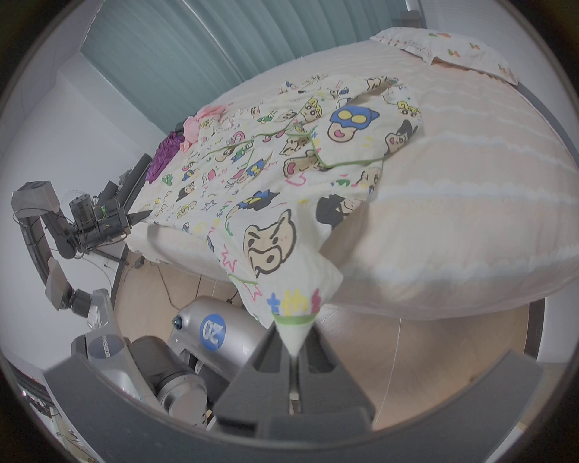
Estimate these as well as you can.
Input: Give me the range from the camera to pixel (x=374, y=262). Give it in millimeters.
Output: About 117 millimeters
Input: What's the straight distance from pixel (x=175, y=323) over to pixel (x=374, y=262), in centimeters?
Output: About 54.4 centimeters
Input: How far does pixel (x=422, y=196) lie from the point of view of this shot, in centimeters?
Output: About 11.0 centimeters
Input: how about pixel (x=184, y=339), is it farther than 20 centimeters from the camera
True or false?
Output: True
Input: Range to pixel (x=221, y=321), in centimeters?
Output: About 33.9 centimeters
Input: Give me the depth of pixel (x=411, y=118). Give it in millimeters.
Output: About 128 millimeters
